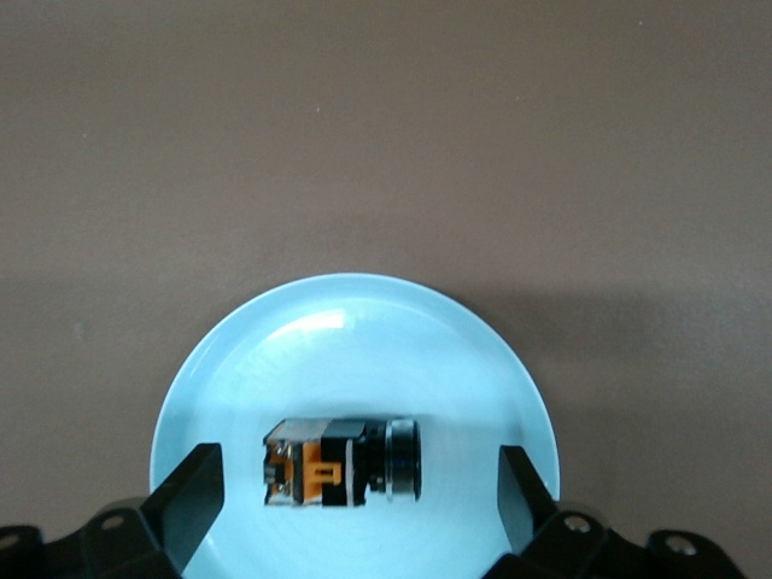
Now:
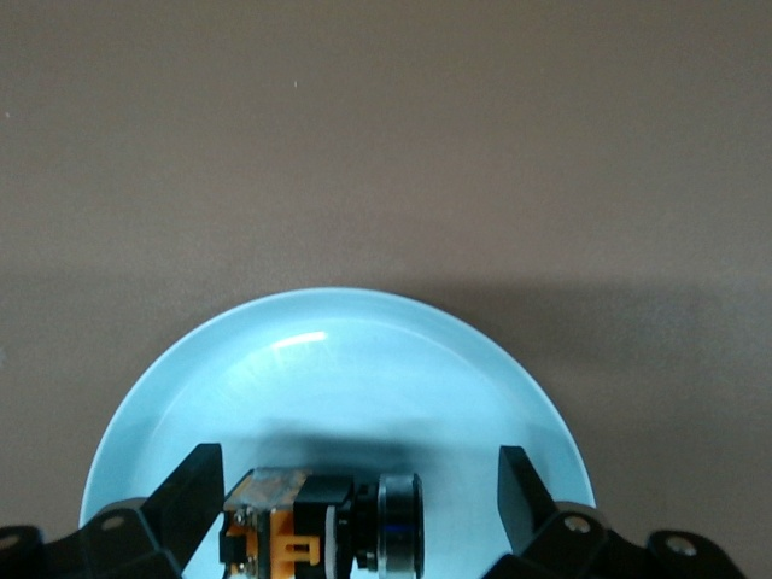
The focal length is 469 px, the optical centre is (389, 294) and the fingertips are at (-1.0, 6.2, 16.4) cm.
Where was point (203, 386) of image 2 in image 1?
[244, 354]
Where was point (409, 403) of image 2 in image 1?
[413, 368]
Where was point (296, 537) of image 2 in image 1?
[322, 463]
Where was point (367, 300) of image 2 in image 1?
[377, 284]
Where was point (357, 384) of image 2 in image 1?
[370, 351]
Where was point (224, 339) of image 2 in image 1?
[261, 316]
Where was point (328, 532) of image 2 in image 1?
[347, 460]
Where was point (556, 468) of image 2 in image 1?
[531, 437]
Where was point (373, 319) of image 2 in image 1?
[382, 299]
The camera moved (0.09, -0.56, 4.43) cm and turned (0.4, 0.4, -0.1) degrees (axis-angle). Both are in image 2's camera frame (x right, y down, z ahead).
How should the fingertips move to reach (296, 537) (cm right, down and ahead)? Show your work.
Same point in image 1: (322, 463)
Lens distortion: small
Corrected for the turn = (322, 463) rotated by (-0.4, -0.4, 0.1) degrees = (318, 467)
Shift in y = 467 - 537 = -70 px
Pixels from centre = 467 - 294 = 173 px
Depth = (focal length · move down - pixels from centre · move ahead) / shift = (469 · (-0.56) - 173 · 4.43) / (-70) = (-262.64 - 766.39) / (-70) = -1029.03 / (-70) = 14.7 cm
Right of the camera = (x - centre x) · depth / focal length = (296 - 389) · 14.7 / 469 = -2.9 cm
Down from the camera = (y - centre y) · depth / focal length = (537 - 294) · 14.7 / 469 = 7.6 cm
Offset = (right, down, depth) - fingertips = (-2.9, 7.6, 14.7) - (-1.0, 6.2, 16.4) = (-1.9, 1.4, -1.7) cm
Would the fingertips close on that exact spot? maybe
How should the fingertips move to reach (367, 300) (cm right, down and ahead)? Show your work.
Same point in image 1: (377, 284)
Lens distortion: small
Corrected for the turn = (377, 284) rotated by (-0.4, -0.4, 0.1) degrees = (374, 287)
Shift in y = 287 - 300 = -13 px
Pixels from centre = 287 - 294 = -7 px
Depth = (focal length · move down - pixels from centre · move ahead) / shift = (469 · (-0.56) - (-7) · 4.43) / (-13) = (-262.64 - (-31.01)) / (-13) = -231.63 / (-13) = 17.8 cm
Right of the camera = (x - centre x) · depth / focal length = (367 - 389) · 17.8 / 469 = -0.8 cm
Down from the camera = (y - centre y) · depth / focal length = (300 - 294) · 17.8 / 469 = 0.2 cm
Offset = (right, down, depth) - fingertips = (-0.8, 0.2, 17.8) - (-1.0, 6.2, 16.4) = (0.2, -6.0, 1.4) cm
Would the fingertips close on that exact spot? no
